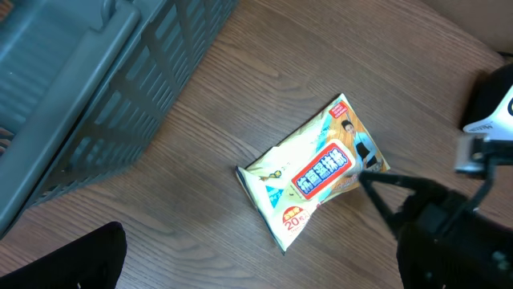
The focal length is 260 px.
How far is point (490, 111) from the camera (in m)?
0.389
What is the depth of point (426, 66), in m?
0.442
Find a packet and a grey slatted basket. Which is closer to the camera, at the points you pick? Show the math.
Packet: at (307, 169), depth: about 37.2 cm
Grey slatted basket: at (84, 131), depth: about 15.6 cm
Compare the depths: 15.6 < 37.2
Answer: grey slatted basket
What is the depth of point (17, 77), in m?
0.347
